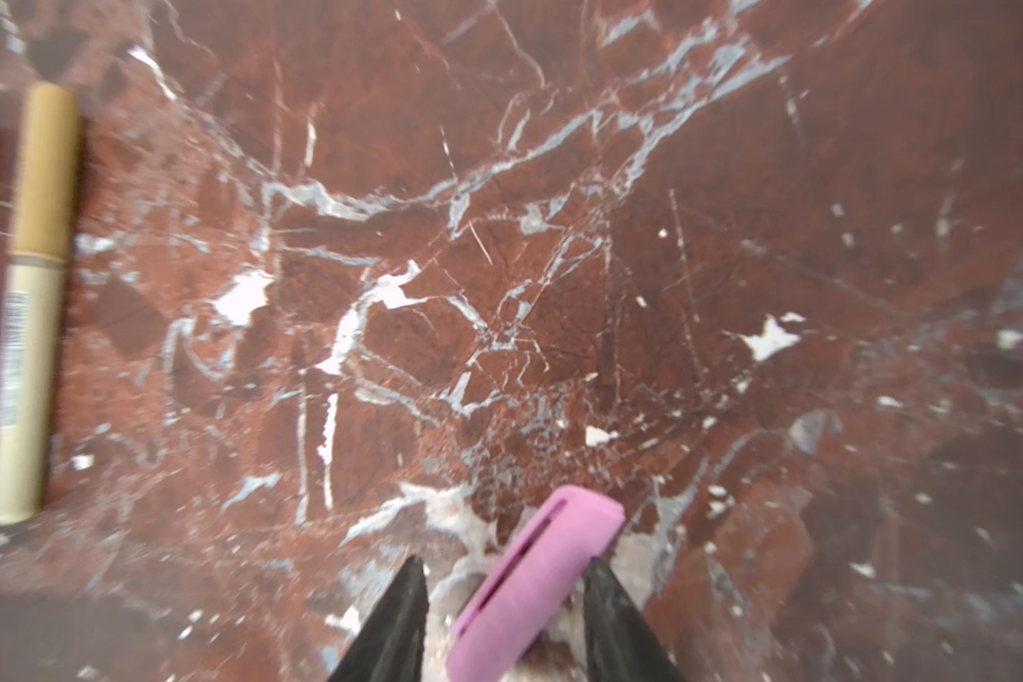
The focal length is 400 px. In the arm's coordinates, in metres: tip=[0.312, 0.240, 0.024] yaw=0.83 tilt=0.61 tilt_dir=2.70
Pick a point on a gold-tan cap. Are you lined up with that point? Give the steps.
Gold-tan cap: at (43, 180)
Spot straight below the gripper: (507, 549)
Gap right in the picture ≈ -0.159 m
Gap up in the picture ≈ 0.110 m
Picture right, in the arm's axes = (cos(yaw), sin(yaw)) = (cos(0.83), sin(0.83)) = (0.675, 0.738)
Picture up, in the arm's axes = (-sin(yaw), cos(yaw)) = (-0.738, 0.675)
Move = gap right × picture right + gap up × picture up = -0.159 × (0.675, 0.738) + 0.110 × (-0.738, 0.675) = (-0.189, -0.043) m
New position = tip + move = (0.312, 0.240) + (-0.189, -0.043) = (0.123, 0.197) m
Distance to move = √((-0.189)² + (-0.043)²) = 0.194 m
Lined up (within 0.02 m)? 0.194 ≥ 0.02, so no
